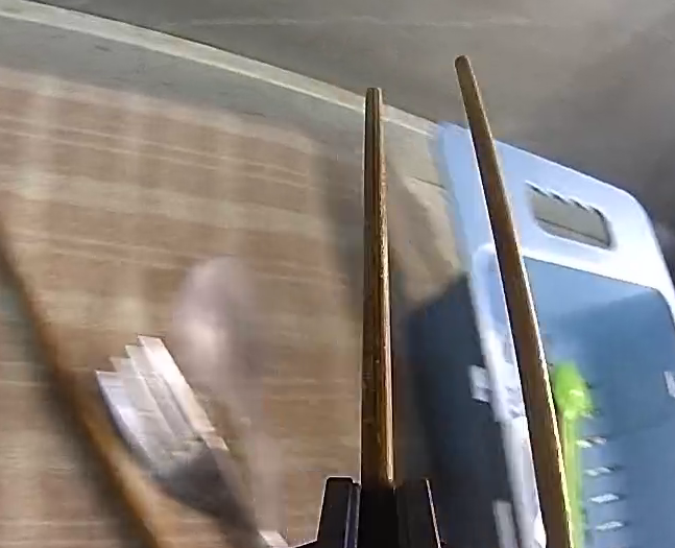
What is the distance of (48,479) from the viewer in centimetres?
16.5

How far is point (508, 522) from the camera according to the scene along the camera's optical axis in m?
0.21

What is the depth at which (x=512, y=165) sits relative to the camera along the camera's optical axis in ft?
0.97

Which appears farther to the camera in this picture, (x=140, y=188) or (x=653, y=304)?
(x=653, y=304)

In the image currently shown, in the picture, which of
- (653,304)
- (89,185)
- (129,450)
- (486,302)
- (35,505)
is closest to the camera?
(35,505)

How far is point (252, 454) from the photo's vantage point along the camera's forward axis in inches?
8.13

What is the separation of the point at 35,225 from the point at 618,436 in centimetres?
33.0

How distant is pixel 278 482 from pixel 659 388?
0.24 meters

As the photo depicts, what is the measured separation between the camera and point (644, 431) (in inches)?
13.28

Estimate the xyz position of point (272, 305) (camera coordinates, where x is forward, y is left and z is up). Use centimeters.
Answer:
(23.7, 2.4, -1.1)

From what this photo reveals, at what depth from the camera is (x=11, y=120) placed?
205 millimetres

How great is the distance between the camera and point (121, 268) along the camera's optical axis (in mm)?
208

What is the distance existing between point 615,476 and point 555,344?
8.9 cm

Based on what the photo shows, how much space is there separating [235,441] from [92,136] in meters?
0.12

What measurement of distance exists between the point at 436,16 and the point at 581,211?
0.445 ft

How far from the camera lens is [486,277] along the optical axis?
0.819 feet

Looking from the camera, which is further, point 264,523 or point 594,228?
point 594,228

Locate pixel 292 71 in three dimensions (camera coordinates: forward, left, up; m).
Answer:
(0.366, 0.027, 0.120)

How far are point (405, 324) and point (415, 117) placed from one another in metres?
0.19

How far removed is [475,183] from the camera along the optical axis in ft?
0.89

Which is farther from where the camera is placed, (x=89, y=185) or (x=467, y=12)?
(x=467, y=12)

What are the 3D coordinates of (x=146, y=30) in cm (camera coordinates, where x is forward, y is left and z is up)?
(31.6, 10.3, 13.1)

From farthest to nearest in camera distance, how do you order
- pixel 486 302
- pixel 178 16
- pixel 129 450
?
1. pixel 178 16
2. pixel 486 302
3. pixel 129 450
